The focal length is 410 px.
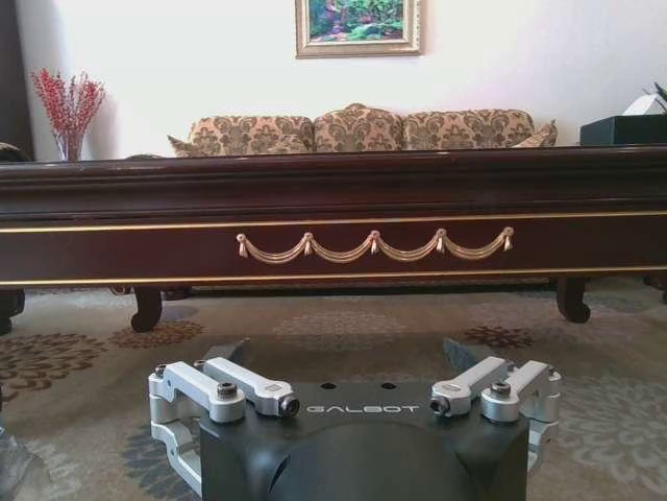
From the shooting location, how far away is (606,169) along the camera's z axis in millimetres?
625

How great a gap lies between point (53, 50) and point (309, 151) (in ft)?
6.08

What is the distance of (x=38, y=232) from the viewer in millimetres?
679

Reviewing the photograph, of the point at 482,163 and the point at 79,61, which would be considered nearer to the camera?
the point at 482,163

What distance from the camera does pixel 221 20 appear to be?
8.484 feet

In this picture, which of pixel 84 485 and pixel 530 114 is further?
pixel 530 114

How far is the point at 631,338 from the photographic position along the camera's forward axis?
1.22m

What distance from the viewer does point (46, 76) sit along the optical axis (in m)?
2.40

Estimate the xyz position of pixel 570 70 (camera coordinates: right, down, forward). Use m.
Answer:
(1.543, -1.166, 2.572)

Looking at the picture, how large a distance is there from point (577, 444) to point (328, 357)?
2.022 feet

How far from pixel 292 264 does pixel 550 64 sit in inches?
105.95

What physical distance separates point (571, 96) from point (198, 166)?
277.9 centimetres

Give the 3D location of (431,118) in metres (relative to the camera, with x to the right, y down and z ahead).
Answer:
(0.604, -0.786, 2.368)

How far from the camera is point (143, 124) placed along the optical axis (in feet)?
8.84

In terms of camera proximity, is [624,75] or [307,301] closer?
[307,301]

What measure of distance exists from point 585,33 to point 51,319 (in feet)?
10.83

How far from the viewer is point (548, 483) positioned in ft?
2.02

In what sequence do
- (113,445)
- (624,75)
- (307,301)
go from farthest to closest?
(624,75)
(307,301)
(113,445)

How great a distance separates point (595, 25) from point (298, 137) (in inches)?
78.89

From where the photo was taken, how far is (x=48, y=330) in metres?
1.45

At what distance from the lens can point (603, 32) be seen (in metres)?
2.54

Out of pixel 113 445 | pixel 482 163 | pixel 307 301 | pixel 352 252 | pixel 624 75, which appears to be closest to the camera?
pixel 482 163

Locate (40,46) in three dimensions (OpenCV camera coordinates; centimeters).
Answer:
(-187.2, -134.6, 263.2)
